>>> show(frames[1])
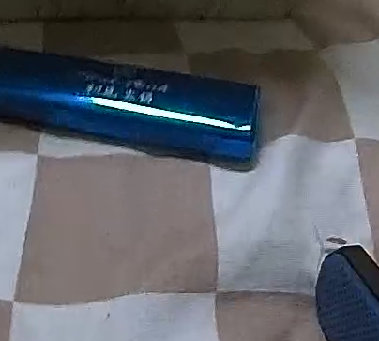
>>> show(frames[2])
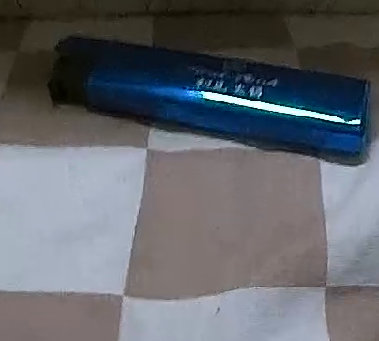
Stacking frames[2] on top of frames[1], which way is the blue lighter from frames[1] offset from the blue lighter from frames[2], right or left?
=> Left
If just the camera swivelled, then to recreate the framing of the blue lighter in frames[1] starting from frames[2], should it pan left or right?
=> Right
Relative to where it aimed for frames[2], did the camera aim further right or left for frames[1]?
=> Right
